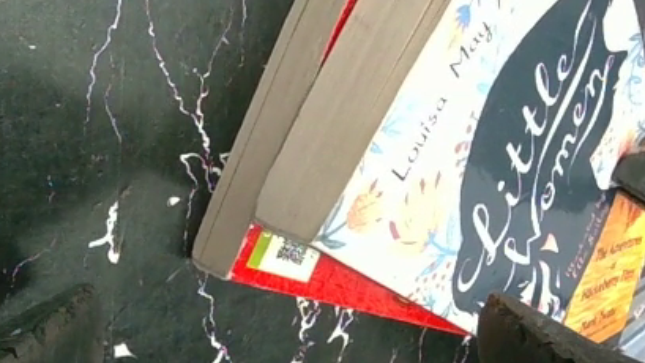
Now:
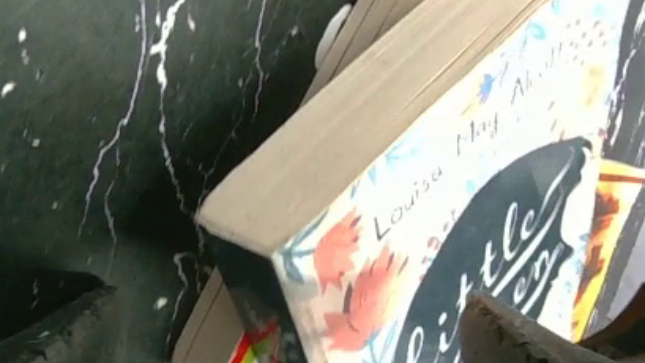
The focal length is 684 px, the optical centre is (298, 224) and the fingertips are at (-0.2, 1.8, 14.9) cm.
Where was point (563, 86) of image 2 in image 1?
out of view
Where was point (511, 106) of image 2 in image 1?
[500, 7]
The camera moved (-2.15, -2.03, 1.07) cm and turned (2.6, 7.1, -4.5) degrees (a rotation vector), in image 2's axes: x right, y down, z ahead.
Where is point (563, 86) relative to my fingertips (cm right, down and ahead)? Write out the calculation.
In image 1: out of view, so can't triangulate
Estimated depth ≈ 18.4 cm
Right of the camera = (x - centre x) · depth / focal length = (563 - 298) · 18.4 / 684 = 7.1 cm
Down from the camera = (y - centre y) · depth / focal length = (86 - 224) · 18.4 / 684 = -3.7 cm
Offset = (right, down, depth) - fingertips = (7.1, -3.7, 18.4) - (-0.2, 1.8, 14.9) = (7.3, -5.5, 3.5) cm
Between the fingers? no
